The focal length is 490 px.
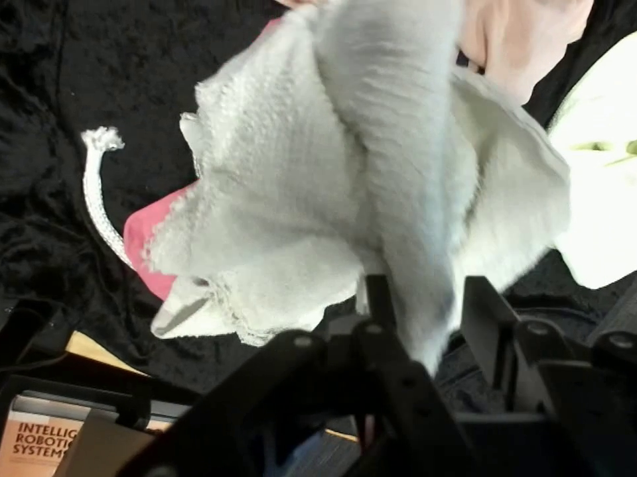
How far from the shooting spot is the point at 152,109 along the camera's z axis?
41.6cm

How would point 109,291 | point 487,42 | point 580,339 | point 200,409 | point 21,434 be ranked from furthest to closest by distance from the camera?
1. point 21,434
2. point 580,339
3. point 109,291
4. point 487,42
5. point 200,409

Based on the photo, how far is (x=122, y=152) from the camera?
42.5 cm

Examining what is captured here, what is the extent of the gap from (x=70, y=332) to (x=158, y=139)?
21.2cm

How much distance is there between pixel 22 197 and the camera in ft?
1.390

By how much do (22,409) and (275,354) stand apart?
1019 mm

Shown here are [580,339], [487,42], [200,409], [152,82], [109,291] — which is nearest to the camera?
[200,409]

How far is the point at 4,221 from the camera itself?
0.429m

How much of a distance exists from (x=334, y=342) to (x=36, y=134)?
0.379 meters

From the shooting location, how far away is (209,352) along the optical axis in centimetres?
51.4

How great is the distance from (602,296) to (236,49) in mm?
501

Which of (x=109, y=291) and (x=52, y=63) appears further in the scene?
(x=109, y=291)

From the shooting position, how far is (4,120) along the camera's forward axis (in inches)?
15.69

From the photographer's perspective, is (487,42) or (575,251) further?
(575,251)

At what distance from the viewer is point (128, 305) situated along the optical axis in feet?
1.569

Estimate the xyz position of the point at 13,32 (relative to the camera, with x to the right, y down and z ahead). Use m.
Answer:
(-0.228, -0.155, 0.378)

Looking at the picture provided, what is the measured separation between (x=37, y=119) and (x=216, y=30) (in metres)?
0.161

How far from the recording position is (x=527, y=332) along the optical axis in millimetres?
123

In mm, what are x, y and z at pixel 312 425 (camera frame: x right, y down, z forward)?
(-1, 46, 119)

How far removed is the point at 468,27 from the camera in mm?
349

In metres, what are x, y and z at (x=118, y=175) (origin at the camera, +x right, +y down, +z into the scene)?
(-0.173, -0.055, 0.432)

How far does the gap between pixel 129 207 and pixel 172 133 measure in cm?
7.8

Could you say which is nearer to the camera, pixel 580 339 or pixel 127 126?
pixel 127 126
